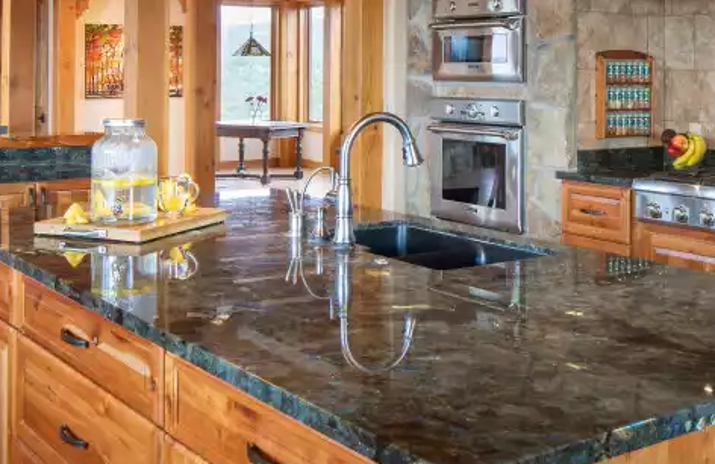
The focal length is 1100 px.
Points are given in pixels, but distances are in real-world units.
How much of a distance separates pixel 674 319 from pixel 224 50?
13728 millimetres

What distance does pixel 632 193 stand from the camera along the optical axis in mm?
4832

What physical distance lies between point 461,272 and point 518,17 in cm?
302

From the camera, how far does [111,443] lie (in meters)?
2.35

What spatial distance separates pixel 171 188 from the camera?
3323 millimetres

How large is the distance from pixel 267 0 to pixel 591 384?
13.5 meters

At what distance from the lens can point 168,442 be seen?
208cm

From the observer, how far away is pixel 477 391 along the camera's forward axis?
159 centimetres

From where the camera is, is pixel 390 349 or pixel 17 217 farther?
pixel 17 217

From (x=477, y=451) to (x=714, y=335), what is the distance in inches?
28.7

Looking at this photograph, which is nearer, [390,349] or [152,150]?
[390,349]

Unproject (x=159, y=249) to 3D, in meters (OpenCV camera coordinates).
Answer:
(-0.52, 0.04, 2.92)

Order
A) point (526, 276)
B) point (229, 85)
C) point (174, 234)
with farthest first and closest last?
point (229, 85) > point (174, 234) > point (526, 276)

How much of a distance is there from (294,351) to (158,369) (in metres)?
0.39

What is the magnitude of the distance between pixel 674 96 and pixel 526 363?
3982 millimetres

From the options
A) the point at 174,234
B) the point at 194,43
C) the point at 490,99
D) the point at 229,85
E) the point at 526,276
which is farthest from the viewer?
the point at 229,85

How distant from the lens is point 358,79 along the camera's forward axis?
245 inches

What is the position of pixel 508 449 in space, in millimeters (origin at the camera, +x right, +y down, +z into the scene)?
(186, 266, 1352)

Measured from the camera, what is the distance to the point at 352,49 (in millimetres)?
6253

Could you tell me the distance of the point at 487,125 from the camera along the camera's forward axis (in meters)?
5.56

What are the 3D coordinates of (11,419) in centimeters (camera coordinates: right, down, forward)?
(-93, 50, 299)

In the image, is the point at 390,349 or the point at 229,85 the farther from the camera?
the point at 229,85

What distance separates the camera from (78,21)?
13208 millimetres
